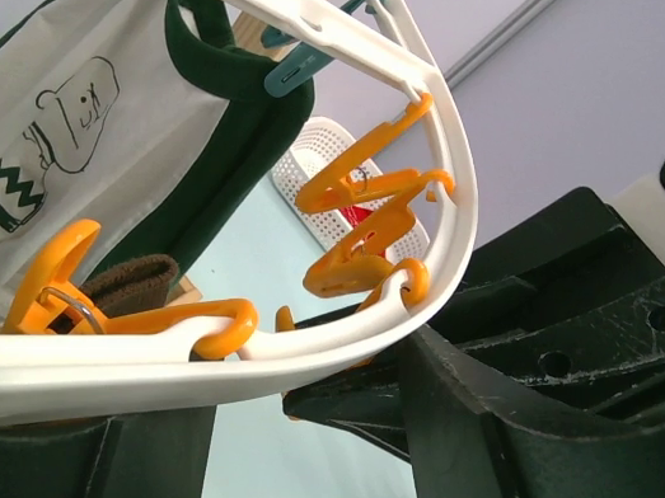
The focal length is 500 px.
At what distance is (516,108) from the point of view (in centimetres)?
101.8

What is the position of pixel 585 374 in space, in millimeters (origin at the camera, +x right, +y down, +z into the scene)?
(82, 41, 165)

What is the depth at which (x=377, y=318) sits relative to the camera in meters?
0.126

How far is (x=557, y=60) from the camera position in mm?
974

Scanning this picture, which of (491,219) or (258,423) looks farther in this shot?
(491,219)

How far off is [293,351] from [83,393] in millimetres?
44

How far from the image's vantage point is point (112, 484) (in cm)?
6.8

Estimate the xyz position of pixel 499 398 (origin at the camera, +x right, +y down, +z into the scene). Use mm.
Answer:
(28, 26, 85)

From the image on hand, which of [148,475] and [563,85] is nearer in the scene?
[148,475]

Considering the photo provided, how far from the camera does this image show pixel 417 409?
0.390ft

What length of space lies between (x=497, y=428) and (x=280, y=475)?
56.8 cm

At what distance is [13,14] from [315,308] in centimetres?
52.6

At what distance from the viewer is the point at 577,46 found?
0.952m

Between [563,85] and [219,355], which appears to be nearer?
[219,355]

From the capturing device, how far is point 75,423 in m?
0.071

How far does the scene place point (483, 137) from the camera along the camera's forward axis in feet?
3.469

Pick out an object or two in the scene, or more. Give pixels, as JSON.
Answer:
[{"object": "bear drawing", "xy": [70, 125]}, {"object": "brown sock", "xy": [134, 282]}]
